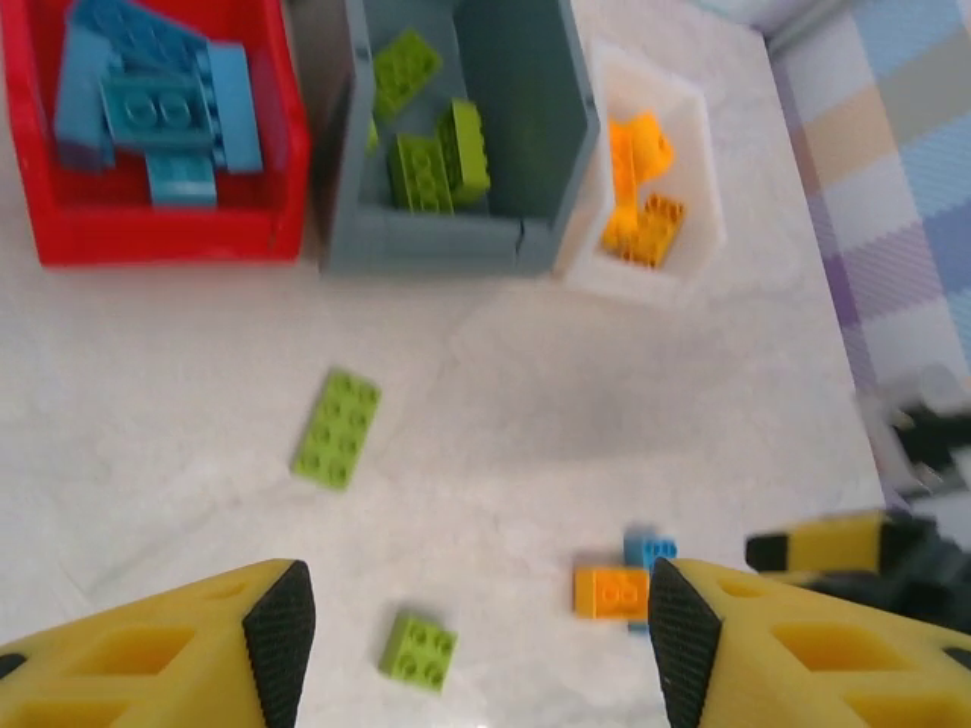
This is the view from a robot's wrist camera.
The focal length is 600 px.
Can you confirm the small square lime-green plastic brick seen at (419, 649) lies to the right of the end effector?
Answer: No
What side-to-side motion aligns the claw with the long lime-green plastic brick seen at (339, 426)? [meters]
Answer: 0.078 left
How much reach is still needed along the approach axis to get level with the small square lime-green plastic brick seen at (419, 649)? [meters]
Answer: 0.152
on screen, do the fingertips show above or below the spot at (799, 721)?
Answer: Above
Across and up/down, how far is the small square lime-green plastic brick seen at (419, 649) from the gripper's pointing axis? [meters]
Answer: 0.031 left, then 0.206 down
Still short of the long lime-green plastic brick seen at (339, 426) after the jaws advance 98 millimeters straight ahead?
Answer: Yes
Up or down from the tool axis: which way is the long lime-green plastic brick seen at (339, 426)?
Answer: down
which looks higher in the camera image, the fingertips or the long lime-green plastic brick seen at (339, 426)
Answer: The long lime-green plastic brick seen at (339, 426)
